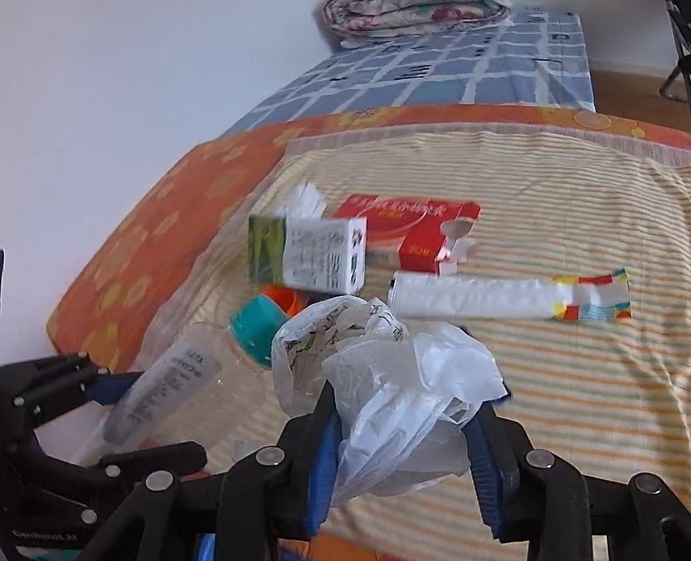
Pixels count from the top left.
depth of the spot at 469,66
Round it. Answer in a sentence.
The spot at 469,66 sits 31in from the camera.
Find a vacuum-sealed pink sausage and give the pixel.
The camera can't see the vacuum-sealed pink sausage from here.
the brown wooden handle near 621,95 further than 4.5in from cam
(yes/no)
No brown wooden handle in view, so I can't say.
